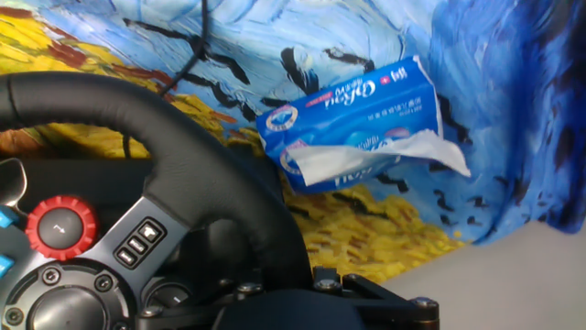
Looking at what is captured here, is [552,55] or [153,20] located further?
[552,55]

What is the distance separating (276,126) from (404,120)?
0.326 feet

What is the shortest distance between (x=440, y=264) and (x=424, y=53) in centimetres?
48.5

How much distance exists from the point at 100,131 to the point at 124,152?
2.7 cm

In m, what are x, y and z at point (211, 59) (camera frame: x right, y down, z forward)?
(-0.062, -0.075, 0.307)

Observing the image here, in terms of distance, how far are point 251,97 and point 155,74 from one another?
0.075 meters

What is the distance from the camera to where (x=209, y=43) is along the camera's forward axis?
29.6cm

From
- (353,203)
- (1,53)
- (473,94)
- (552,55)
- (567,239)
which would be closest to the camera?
(1,53)

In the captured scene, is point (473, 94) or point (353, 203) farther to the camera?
point (353, 203)

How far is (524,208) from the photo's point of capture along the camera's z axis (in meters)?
0.520

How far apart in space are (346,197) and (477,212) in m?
0.182

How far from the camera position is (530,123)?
387mm

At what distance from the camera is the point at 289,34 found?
0.298 meters

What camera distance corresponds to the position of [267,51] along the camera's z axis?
1.002 ft

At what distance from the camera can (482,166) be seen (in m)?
0.448

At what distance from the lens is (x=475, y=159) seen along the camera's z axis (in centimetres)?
43.7

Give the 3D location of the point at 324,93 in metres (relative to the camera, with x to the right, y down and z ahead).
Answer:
(0.024, -0.055, 0.333)

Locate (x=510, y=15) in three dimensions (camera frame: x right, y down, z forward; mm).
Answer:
(162, -110, 313)

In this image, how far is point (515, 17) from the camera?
1.029ft

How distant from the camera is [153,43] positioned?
11.43 inches

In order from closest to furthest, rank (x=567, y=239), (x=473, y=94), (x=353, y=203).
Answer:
(x=473, y=94) < (x=353, y=203) < (x=567, y=239)

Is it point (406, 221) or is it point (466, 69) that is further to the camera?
point (406, 221)

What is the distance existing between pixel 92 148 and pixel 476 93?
330mm
